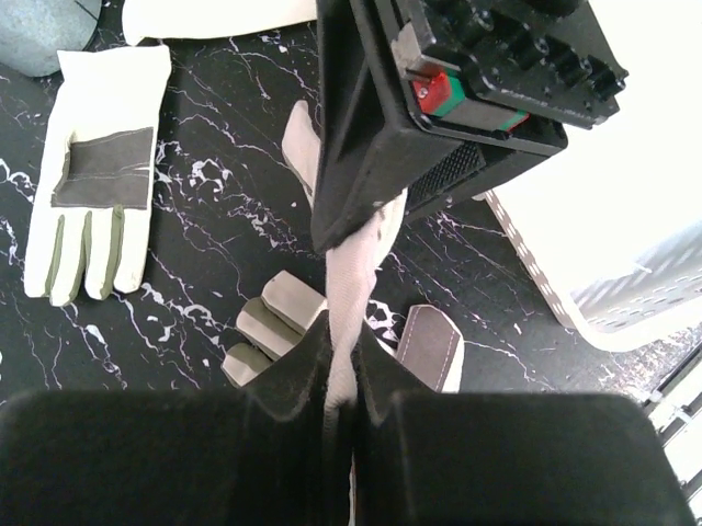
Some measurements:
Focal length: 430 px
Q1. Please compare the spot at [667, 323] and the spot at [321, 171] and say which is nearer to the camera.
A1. spot at [321, 171]

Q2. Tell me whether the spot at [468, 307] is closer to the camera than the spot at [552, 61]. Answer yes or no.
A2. no

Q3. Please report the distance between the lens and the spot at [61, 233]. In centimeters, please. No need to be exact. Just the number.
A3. 41

